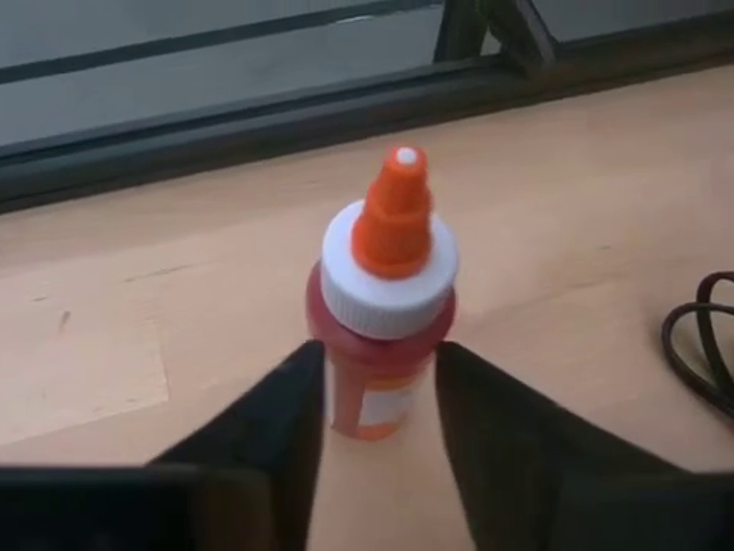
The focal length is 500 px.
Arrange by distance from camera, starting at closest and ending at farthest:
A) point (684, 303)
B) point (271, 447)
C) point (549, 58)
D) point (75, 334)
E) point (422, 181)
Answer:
point (271, 447), point (422, 181), point (75, 334), point (684, 303), point (549, 58)

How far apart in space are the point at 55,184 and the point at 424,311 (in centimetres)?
18.4

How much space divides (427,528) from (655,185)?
183 mm

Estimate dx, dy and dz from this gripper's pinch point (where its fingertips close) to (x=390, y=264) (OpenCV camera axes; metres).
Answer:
(-0.001, -0.020, -0.020)

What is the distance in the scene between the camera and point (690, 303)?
0.636ft

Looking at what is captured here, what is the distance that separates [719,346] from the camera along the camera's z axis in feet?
0.64

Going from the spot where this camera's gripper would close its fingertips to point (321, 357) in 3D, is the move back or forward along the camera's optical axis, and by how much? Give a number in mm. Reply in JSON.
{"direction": "back", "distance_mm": 22}

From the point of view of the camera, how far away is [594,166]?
23.8 cm

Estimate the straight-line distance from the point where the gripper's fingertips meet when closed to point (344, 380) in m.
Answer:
0.01

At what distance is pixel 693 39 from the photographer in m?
0.27

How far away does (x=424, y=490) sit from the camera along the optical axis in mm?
165

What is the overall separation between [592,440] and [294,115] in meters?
0.19

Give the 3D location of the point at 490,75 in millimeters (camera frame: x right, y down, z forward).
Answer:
(59, -95, 239)

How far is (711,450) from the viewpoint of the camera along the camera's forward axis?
0.18m

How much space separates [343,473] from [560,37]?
222mm

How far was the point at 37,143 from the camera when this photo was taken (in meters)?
0.20

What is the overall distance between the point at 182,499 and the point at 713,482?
37mm

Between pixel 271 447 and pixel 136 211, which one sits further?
pixel 136 211

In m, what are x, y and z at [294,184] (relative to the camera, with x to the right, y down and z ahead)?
(-0.033, -0.041, 0.221)

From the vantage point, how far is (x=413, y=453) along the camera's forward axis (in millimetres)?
170

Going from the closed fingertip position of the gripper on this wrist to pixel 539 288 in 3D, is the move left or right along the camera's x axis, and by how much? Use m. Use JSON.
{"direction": "right", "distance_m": 0.065}

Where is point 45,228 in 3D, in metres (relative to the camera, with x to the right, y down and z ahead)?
(-0.136, -0.020, 0.201)

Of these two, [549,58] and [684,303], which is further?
[549,58]

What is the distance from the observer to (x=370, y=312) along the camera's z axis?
93mm

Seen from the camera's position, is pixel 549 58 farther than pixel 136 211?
Yes

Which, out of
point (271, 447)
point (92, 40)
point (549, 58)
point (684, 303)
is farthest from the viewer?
point (92, 40)

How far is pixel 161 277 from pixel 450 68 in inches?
6.40
